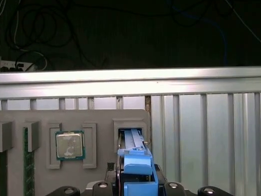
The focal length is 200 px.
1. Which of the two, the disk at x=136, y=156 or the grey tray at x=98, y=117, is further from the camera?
The grey tray lies farther out.
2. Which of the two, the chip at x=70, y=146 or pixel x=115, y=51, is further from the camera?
Pixel x=115, y=51 lies farther out.
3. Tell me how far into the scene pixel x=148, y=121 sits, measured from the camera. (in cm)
28.0 centimetres or so.
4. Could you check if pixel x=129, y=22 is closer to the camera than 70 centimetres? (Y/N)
N
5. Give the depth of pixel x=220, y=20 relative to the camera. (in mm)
Looks like 1127 millimetres.
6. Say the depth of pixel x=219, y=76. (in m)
Maybe 0.286 metres.
